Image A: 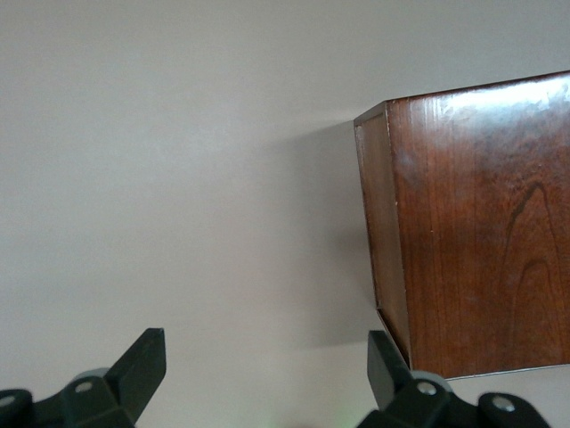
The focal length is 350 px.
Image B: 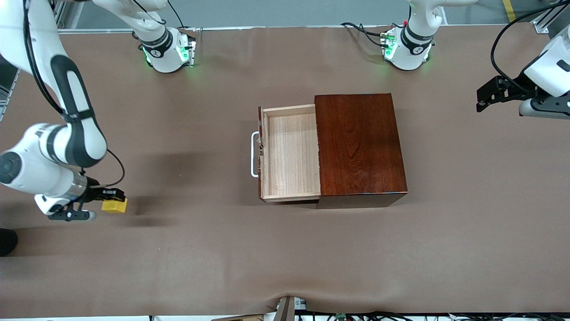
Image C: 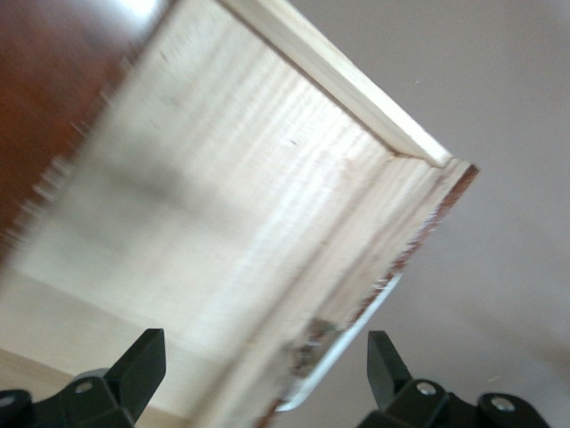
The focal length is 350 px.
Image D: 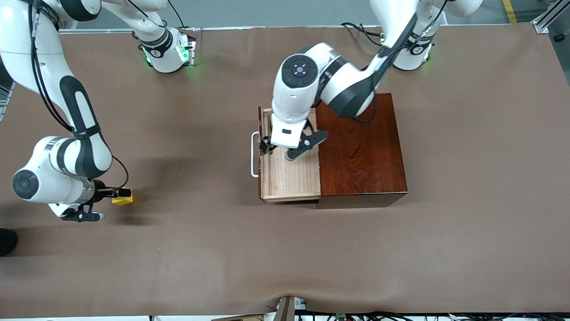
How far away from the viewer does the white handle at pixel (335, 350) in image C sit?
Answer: 242 millimetres.
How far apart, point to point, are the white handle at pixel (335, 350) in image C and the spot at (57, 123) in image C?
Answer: 212 millimetres.
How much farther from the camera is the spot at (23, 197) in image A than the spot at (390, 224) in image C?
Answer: 364 millimetres.
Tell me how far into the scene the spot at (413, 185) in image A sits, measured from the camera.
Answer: 385 millimetres.
